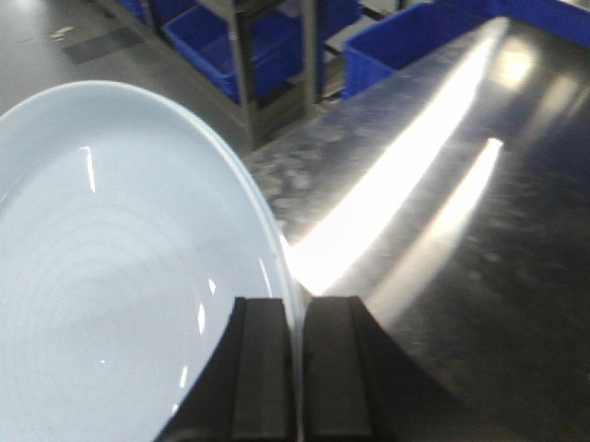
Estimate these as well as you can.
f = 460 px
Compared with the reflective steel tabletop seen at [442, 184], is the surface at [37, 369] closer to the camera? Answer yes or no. yes
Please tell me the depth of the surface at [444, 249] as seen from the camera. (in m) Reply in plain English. From where the picture was taken, the surface at [444, 249] is about 0.387 metres away.
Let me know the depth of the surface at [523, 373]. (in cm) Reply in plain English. Relative to the camera, the surface at [523, 373] sits at a depth of 31.9 centimetres.
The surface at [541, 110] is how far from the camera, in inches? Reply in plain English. The surface at [541, 110] lies at roughly 20.6 inches from the camera.
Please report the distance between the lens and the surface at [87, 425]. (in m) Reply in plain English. The distance between the lens and the surface at [87, 425] is 0.165 metres.
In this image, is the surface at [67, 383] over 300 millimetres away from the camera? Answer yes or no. no
